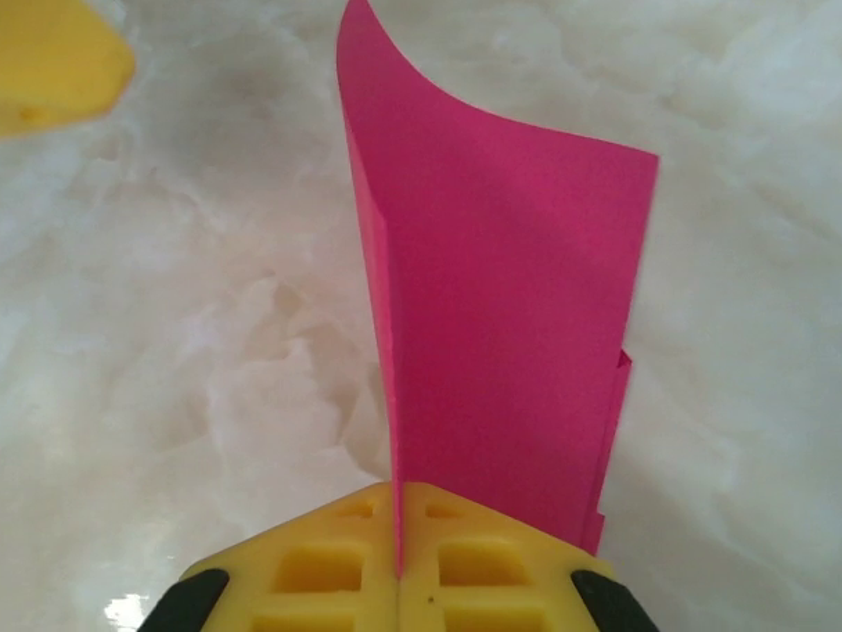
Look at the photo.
left or right the pink paper located at (503, 226): right
the pink paper located at (503, 226) distance from lens (cm): 14
